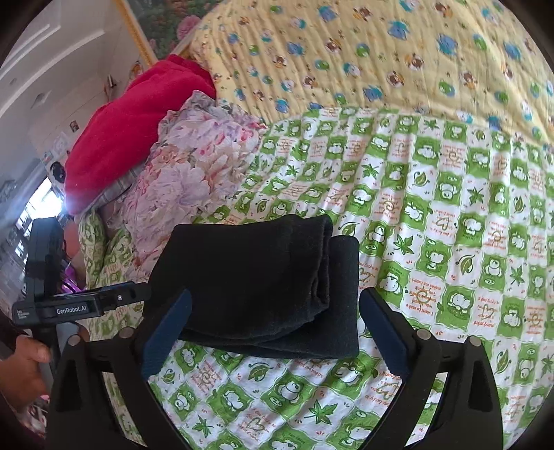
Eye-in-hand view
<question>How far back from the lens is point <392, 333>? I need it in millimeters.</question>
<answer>about 71 millimeters</answer>
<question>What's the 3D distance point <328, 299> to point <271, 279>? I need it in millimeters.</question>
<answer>about 52 millimeters</answer>
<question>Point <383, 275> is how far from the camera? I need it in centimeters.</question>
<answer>about 19.7 centimeters</answer>
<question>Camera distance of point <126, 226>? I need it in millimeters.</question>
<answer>about 417 millimeters</answer>
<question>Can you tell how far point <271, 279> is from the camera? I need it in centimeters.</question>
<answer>about 18.2 centimeters</answer>
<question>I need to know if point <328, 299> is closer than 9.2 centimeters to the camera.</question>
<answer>no</answer>
